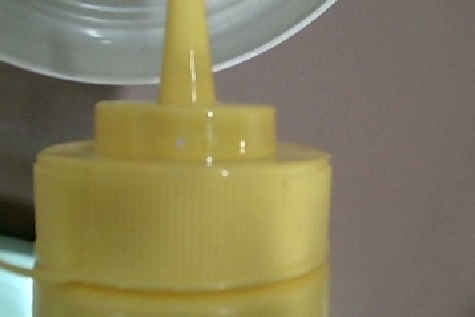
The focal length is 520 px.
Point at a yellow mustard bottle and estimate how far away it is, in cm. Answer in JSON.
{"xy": [182, 224], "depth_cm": 8.3}
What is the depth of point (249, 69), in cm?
24.5
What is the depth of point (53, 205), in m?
0.090
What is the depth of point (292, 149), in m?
0.131
